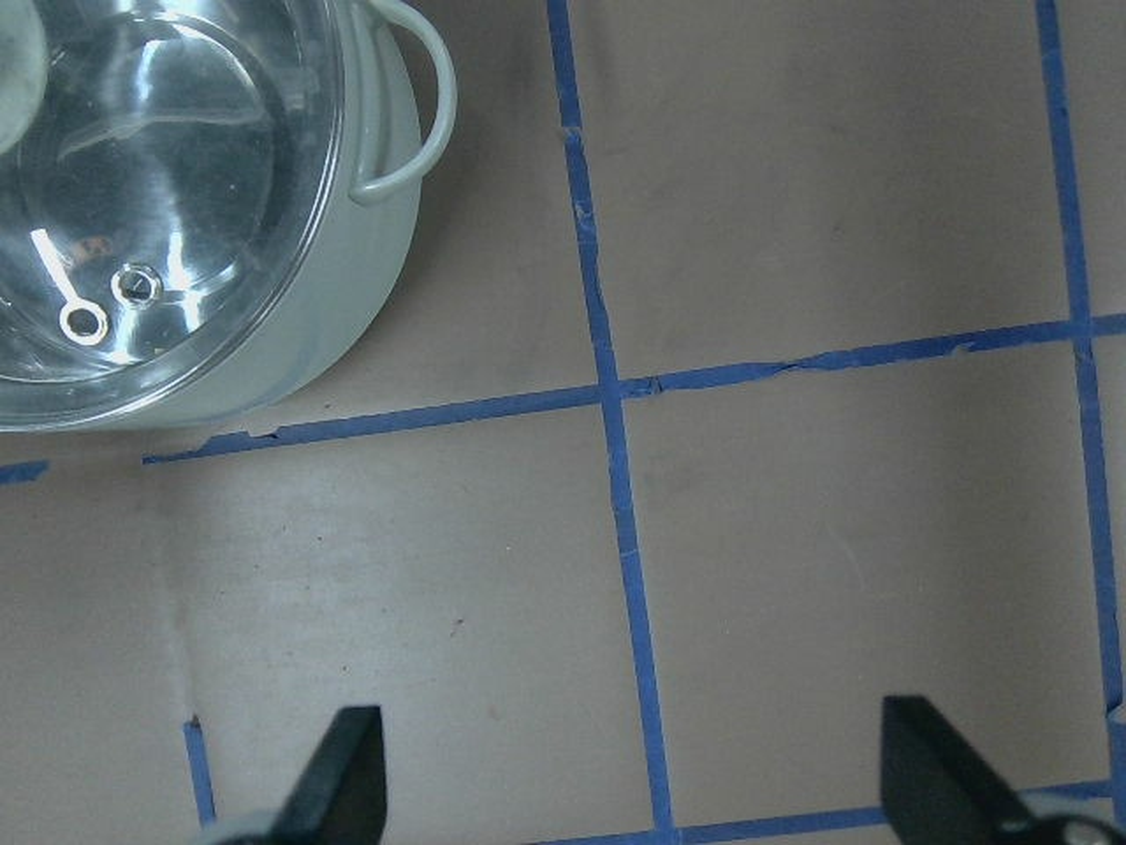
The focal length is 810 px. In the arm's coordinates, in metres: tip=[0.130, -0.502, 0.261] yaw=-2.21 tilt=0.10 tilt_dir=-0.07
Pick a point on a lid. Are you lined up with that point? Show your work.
Lid: at (169, 127)
Spot straight below the gripper: (621, 531)
Offset right in the image ≈ -0.196 m
Offset up in the image ≈ 0.190 m
Image right, in the arm's axes = (cos(yaw), sin(yaw)) = (cos(-2.21), sin(-2.21)) = (-0.597, -0.803)
Image up, in the arm's axes = (-sin(yaw), cos(yaw)) = (0.803, -0.597)
Move = offset right · image right + offset up · image up = -0.196 · (-0.597, -0.803) + 0.190 · (0.803, -0.597) = (0.270, 0.044) m
Goal = tip + move = (0.130, -0.502) + (0.270, 0.044) = (0.400, -0.458) m
Length of the move = √(0.270² + 0.044²) = 0.274 m
Lined up (within 0.02 m)? 0.274 ≥ 0.02, so no
